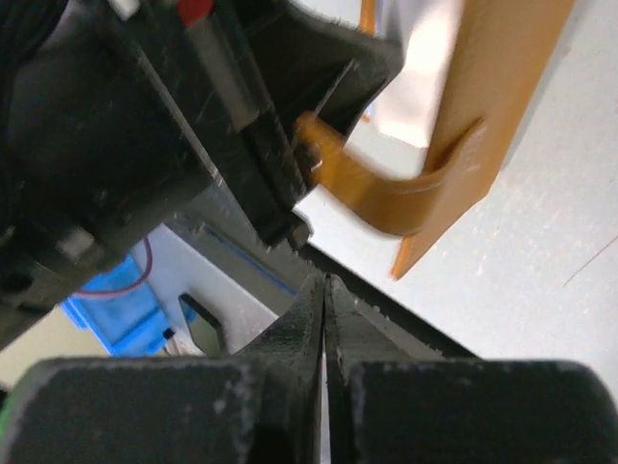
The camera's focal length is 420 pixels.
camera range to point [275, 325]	9.7 cm
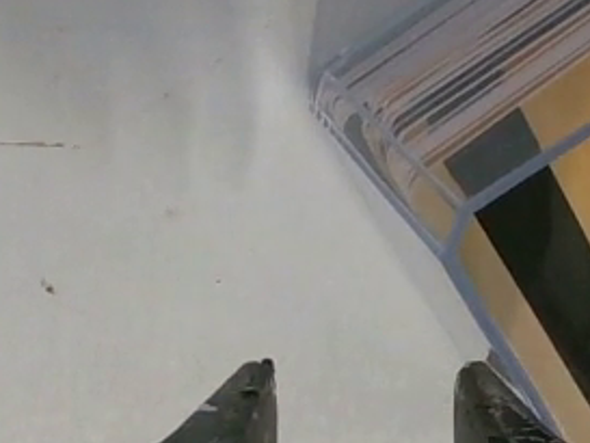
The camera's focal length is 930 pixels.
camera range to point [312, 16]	15.7 cm
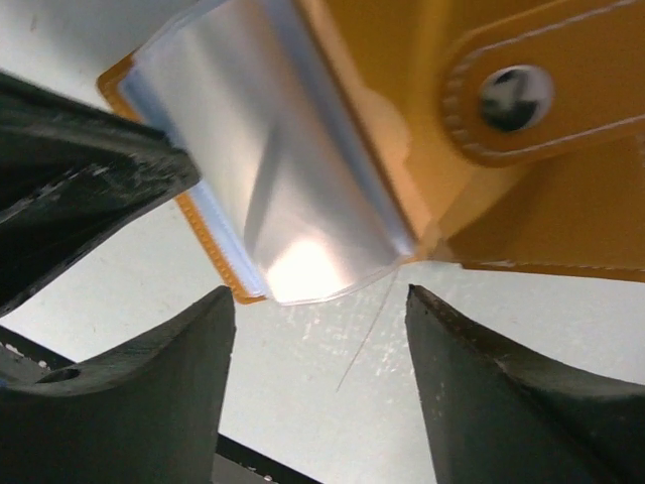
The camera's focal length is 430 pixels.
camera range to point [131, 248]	20.4 cm
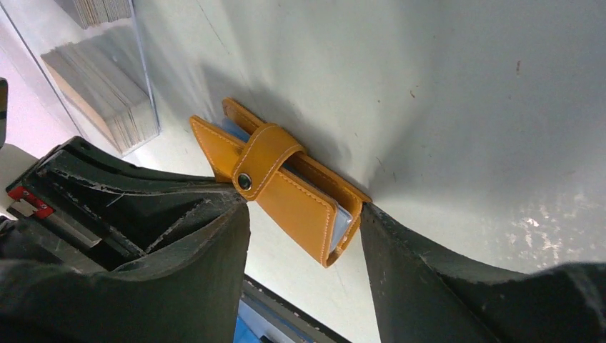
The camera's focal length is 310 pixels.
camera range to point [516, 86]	8.1 cm
